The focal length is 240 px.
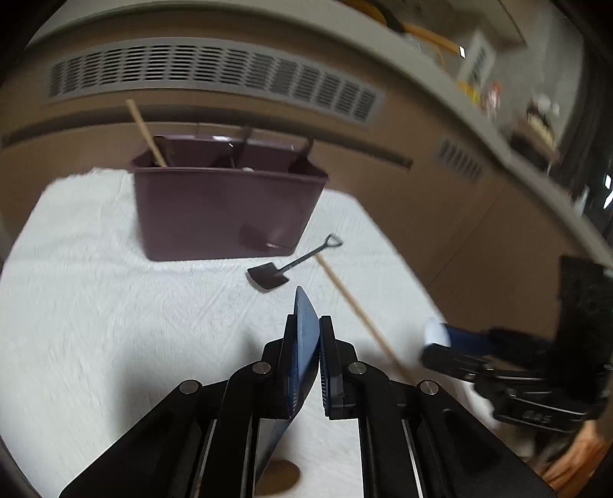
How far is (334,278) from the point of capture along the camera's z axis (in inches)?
11.56

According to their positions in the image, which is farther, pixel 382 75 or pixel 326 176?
pixel 382 75

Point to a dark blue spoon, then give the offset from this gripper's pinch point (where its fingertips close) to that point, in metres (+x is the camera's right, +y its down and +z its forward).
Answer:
(304, 325), offset (-0.001, -0.002, -0.018)

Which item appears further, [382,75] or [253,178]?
[382,75]

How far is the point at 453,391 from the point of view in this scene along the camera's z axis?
21.9 centimetres

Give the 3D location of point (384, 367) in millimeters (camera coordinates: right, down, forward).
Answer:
(82, 116, 223)

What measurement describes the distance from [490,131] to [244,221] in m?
0.66

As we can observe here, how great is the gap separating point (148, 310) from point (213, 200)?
4.72 inches

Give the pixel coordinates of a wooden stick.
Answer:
(144,131)

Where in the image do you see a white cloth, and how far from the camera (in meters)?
(115, 306), 0.166 meters

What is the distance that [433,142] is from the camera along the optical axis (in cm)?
44.0

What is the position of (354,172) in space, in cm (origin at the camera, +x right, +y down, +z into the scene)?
(9.6, -17.4, 44.8)

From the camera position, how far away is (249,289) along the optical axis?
0.24 meters

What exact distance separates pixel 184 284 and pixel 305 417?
0.17m

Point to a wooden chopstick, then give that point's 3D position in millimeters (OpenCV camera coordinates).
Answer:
(356, 310), at (58, 61, 268)

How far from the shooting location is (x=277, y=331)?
218 mm

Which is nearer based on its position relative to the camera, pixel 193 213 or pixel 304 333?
pixel 304 333

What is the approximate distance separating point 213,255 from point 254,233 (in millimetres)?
52

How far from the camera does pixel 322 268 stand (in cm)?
30.0

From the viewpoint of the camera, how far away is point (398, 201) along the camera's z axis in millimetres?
550

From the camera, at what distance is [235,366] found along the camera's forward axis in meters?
0.18

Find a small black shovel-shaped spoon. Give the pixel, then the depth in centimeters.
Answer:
[268, 275], 25.8 centimeters

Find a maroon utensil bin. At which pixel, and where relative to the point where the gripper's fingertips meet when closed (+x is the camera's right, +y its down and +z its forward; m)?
(226, 207), offset (-0.074, -0.082, 0.073)
